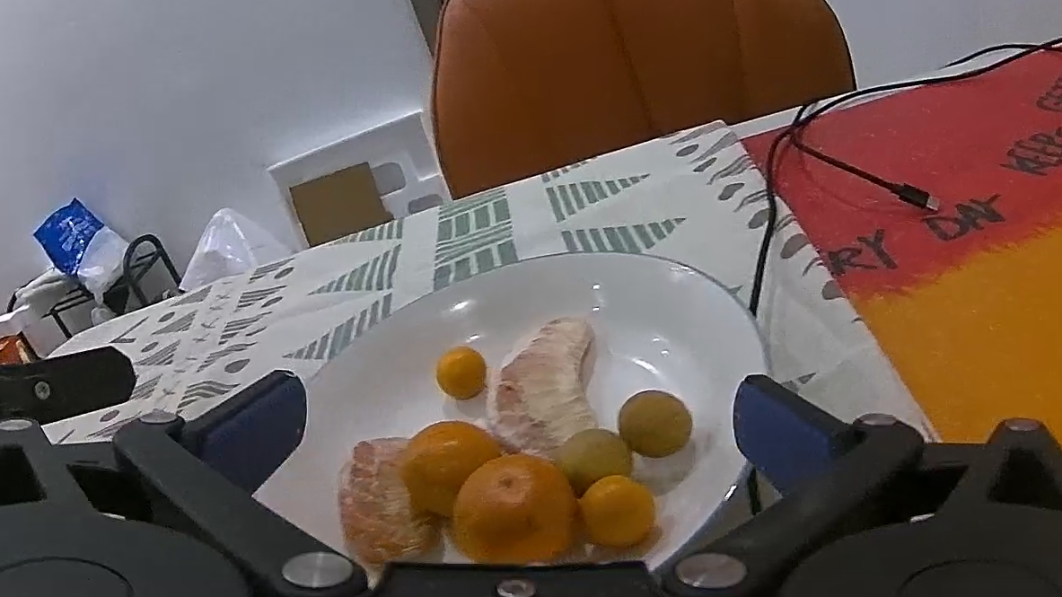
<question>gripper aperture needed for the small yellow fruit @ <654, 420>?</question>
<answer>1.0 inches.</answer>
<question>Say how far the small yellow fruit @ <654, 420> is from the white plate @ <669, 328>.</question>
<answer>2.2 inches.</answer>
<question>Please report the distance between the lens and the white plate @ <669, 328>.</question>
<answer>10.8 inches.</answer>
